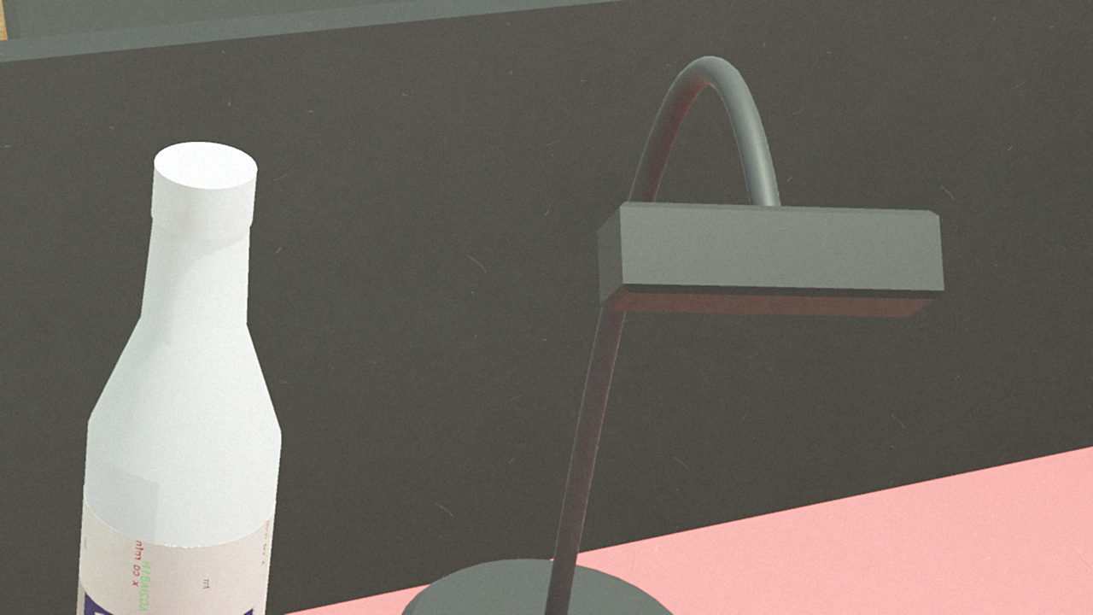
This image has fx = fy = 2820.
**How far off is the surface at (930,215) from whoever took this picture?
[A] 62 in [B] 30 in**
B

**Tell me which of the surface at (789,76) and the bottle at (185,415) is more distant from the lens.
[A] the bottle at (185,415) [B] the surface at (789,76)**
B

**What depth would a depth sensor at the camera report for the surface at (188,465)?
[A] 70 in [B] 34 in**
B

